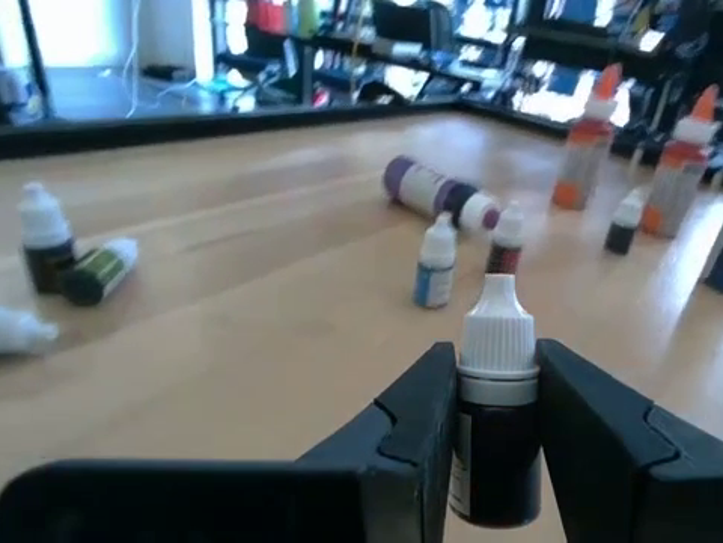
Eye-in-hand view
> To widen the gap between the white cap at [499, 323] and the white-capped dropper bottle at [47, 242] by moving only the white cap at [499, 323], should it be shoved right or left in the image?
Right.
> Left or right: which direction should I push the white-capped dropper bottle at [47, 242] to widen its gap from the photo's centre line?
Left.
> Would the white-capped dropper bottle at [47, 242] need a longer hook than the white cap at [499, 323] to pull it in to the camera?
Yes.
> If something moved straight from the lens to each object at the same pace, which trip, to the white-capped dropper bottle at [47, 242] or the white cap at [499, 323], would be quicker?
The white cap.
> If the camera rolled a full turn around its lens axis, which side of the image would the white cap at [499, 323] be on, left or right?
Right.
